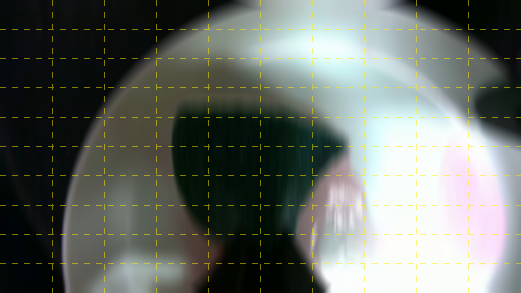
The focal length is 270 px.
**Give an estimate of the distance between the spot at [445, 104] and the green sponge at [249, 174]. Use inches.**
3.5 inches

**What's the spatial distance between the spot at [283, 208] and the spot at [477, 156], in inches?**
3.6 inches

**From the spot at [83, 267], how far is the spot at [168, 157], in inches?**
2.3 inches

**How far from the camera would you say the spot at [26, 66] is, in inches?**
4.5 inches

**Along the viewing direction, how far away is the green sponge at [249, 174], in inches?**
3.2 inches

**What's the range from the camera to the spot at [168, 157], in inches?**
4.2 inches

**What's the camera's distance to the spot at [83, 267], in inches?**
4.3 inches

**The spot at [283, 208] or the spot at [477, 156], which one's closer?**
The spot at [283, 208]

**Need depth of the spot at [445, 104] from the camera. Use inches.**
4.2 inches

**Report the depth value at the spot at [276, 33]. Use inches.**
3.9 inches

